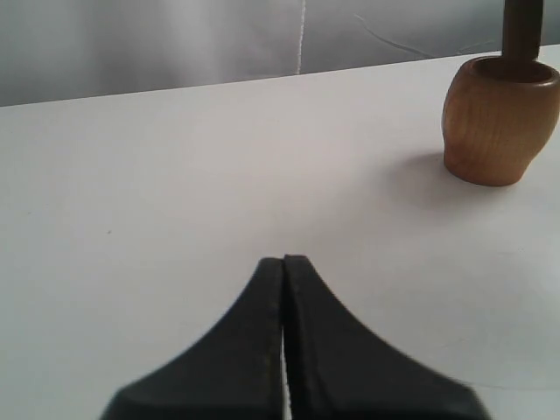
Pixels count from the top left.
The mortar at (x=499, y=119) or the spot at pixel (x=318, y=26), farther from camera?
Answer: The spot at pixel (x=318, y=26)
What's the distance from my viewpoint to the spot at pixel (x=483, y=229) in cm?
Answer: 35.7 centimetres
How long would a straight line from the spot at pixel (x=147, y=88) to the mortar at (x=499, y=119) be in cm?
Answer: 51.7 centimetres
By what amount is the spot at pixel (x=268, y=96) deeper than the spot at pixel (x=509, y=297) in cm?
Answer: 28.9 centimetres
